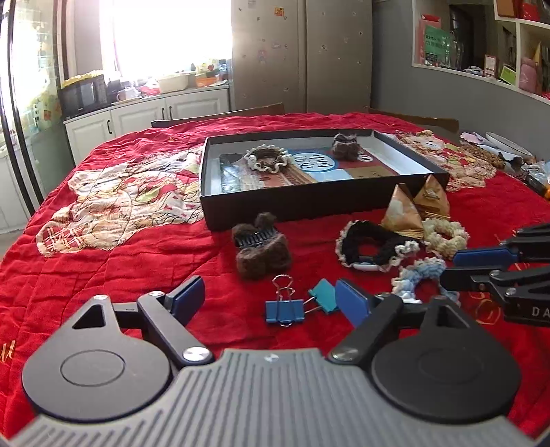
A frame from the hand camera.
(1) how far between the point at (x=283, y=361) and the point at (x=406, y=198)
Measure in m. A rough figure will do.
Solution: Just about 0.23 metres.
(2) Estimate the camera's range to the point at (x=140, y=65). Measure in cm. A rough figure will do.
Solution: The camera is 173 centimetres from the point at (x=140, y=65).
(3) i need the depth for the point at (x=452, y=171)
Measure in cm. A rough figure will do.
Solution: Somewhere near 39 centimetres.
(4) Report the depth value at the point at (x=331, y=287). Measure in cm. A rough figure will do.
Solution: The camera is 18 centimetres from the point at (x=331, y=287).
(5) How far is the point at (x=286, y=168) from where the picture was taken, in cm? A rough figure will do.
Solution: About 37 centimetres from the camera.
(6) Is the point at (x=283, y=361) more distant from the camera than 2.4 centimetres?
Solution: Yes.
